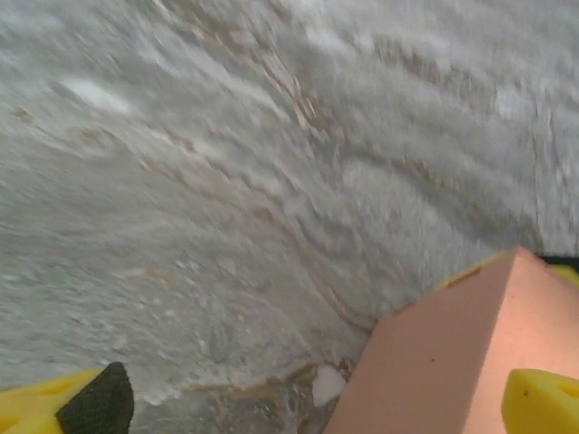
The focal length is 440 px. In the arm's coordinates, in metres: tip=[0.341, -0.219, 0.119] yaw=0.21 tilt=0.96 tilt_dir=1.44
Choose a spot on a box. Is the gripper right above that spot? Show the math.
Box: pixel (467, 395)
Going straight down, the gripper lands at: (203, 410)
Error right in the picture: about 0.050 m
Error up in the picture: about 0.002 m
Picture right, in the arm's axes = (cos(yaw), sin(yaw)) = (cos(0.21), sin(0.21)) = (0.978, 0.208)
Picture up, in the arm's axes = (-sin(yaw), cos(yaw)) = (-0.208, 0.978)
Move = error right * picture right + error up * picture up = 0.050 * (0.978, 0.208) + 0.002 * (-0.208, 0.978) = (0.048, 0.012) m
Target = tip + move = (0.341, -0.219) + (0.048, 0.012) = (0.389, -0.207) m
Length of the move = sqrt(0.048^2 + 0.012^2) = 0.049 m
Lined up (within 0.02 m)? 0.049 >= 0.02, so no
